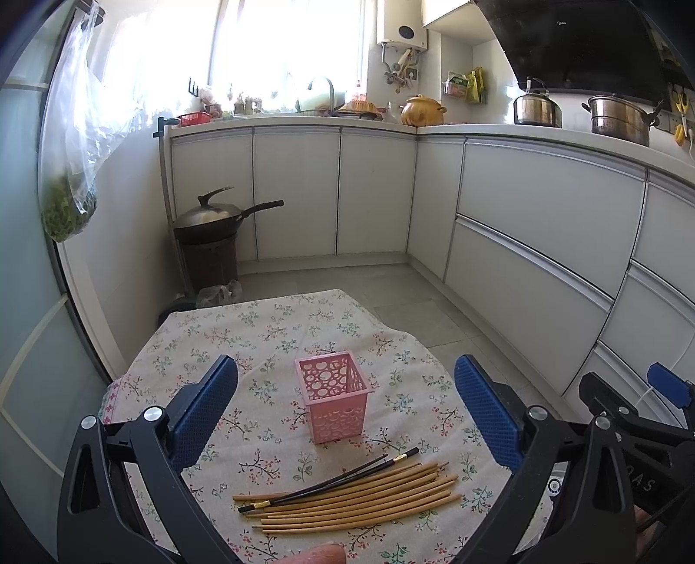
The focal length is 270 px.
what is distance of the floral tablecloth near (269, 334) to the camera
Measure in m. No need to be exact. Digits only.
0.52
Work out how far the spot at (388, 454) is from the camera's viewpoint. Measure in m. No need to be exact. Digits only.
0.31
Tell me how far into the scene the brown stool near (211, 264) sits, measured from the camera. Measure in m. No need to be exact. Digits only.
0.97
